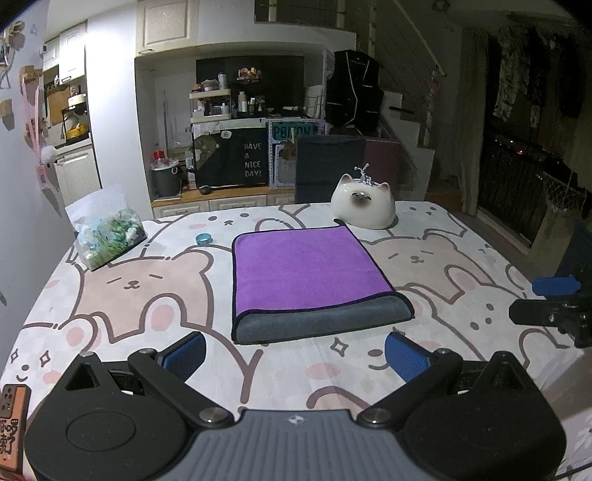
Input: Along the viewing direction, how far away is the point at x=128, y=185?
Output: 1917 mm.
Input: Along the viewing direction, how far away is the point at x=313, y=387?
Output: 345 mm.
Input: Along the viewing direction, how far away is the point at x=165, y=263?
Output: 555 mm.
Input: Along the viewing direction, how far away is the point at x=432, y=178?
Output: 2805 mm.
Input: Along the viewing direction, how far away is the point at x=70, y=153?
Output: 1588 mm.
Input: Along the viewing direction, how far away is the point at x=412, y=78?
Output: 1855 mm.
